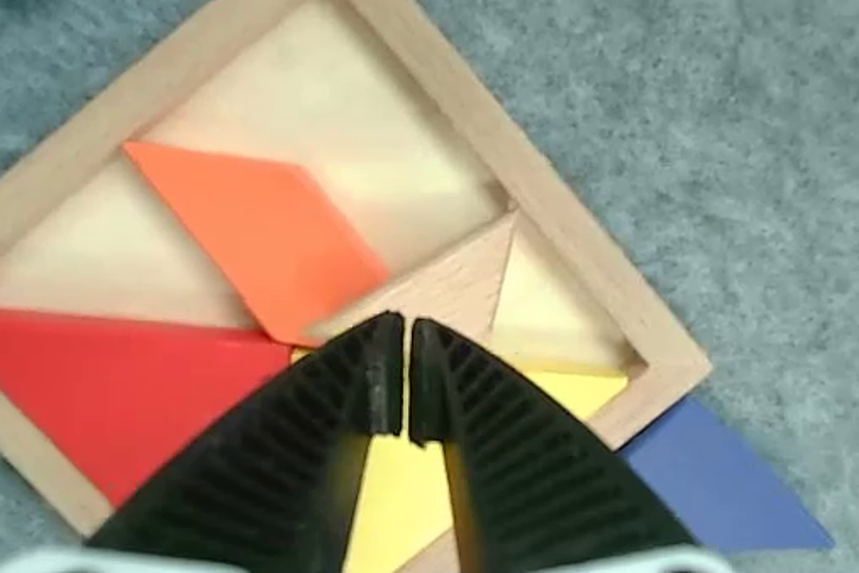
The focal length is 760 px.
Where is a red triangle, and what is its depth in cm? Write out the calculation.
Pixel: (119, 390)
Edges: (101, 491), (115, 320)
Size in pixels = √((115 - 101)² + (491 - 320)²) = 172 px
Real size ≈ 3.5 cm
Distance from the camera = focal length · real size / size in pixels = 760 · 3.5 / 172 = 15.5 cm
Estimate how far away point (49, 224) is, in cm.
15.4
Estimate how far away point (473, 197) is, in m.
0.159
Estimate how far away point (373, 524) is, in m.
0.157
